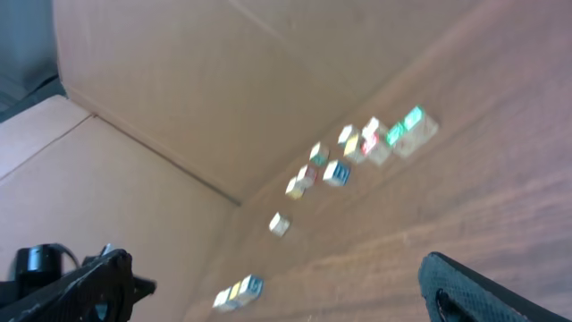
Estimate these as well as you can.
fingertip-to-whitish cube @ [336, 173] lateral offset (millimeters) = 89 to the right
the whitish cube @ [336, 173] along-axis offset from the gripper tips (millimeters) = 377
